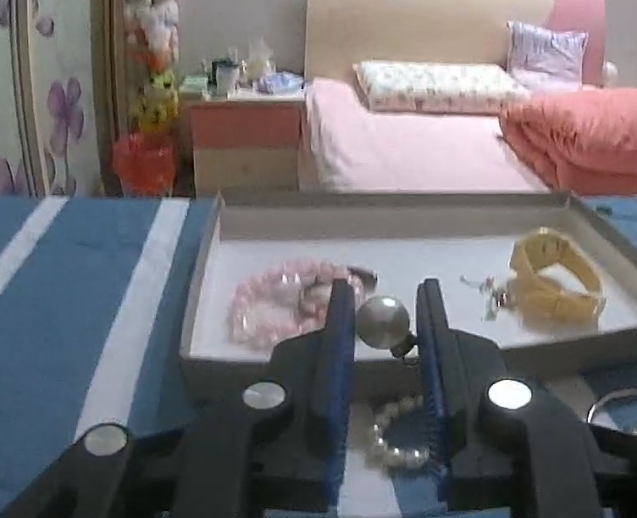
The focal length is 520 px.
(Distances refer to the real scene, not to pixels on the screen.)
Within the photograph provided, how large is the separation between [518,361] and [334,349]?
0.688 ft

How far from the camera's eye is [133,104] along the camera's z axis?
6.750 ft

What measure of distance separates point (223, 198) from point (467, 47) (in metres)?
2.055

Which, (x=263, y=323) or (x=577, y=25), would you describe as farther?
(x=577, y=25)

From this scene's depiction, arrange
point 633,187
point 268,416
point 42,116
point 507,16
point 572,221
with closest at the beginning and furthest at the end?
point 268,416 < point 572,221 < point 633,187 < point 42,116 < point 507,16

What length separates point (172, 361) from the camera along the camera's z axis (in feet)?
0.996

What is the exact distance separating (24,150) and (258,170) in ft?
3.112

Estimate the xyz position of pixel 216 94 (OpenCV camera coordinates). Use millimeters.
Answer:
(-414, -633, 1957)

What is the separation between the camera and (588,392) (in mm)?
276

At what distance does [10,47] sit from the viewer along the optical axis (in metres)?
1.230

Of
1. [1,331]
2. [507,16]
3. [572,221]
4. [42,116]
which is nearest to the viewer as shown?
[1,331]

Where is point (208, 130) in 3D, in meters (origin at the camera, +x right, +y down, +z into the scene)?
(-0.439, -0.489, 1.979)

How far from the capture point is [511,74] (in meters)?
2.085

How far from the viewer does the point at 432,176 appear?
4.453 ft

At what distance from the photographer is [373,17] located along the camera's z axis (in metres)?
2.056

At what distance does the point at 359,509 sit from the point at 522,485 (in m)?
0.175

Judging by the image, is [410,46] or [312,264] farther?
[410,46]

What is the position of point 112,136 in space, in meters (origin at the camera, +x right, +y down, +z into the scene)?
(-0.952, -0.517, 2.197)

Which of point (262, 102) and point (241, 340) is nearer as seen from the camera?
point (241, 340)

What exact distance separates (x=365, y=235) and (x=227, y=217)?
118 mm

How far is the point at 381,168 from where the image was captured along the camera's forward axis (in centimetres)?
140.0

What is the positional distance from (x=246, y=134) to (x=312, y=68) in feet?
1.463

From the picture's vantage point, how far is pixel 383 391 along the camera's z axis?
27.5 centimetres
